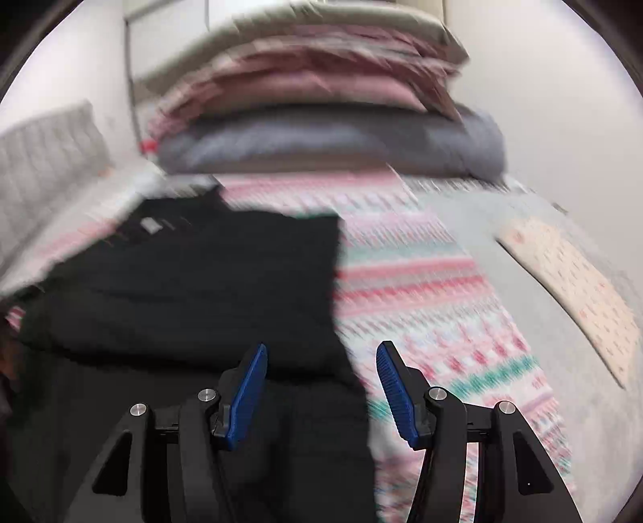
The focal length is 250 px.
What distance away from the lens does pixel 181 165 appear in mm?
514

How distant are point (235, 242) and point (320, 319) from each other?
0.491 feet

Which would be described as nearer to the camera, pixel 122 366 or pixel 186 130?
pixel 122 366

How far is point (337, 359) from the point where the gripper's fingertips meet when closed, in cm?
5.6

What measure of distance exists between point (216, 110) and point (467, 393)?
0.707 m

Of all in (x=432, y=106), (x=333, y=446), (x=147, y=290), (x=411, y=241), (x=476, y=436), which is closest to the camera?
(x=476, y=436)

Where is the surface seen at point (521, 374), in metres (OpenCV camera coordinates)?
(0.186, 0.086, 0.168)

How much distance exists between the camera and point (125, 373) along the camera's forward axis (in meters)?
0.163

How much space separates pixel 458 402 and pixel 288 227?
277mm

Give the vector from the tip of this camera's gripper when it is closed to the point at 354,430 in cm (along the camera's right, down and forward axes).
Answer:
(1.9, 6.3, 1.7)

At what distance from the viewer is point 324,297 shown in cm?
23.2

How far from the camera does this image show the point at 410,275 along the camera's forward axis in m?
0.273

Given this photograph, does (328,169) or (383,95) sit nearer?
(383,95)

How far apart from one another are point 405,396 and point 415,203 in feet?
1.315

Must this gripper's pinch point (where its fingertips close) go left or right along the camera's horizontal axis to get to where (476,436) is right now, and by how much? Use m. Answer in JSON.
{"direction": "right", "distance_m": 0.051}

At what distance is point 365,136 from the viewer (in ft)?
1.521

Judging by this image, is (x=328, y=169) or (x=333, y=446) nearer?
(x=333, y=446)

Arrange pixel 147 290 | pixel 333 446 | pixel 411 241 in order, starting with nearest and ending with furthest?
pixel 333 446 → pixel 147 290 → pixel 411 241

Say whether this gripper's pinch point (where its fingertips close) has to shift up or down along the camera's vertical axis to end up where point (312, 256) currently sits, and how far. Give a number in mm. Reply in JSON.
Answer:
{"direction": "up", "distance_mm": 66}

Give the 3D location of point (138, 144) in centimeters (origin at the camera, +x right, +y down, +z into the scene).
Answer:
(-159.9, -119.4, 144.8)

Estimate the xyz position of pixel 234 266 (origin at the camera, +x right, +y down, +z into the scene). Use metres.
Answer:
(-0.096, -0.018, 0.253)

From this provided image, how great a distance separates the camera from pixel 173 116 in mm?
441

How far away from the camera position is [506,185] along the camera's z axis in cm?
51.6

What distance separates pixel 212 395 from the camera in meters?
0.074

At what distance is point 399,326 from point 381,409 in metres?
0.084

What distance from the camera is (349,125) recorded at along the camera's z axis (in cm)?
45.9

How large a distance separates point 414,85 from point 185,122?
55.2 centimetres
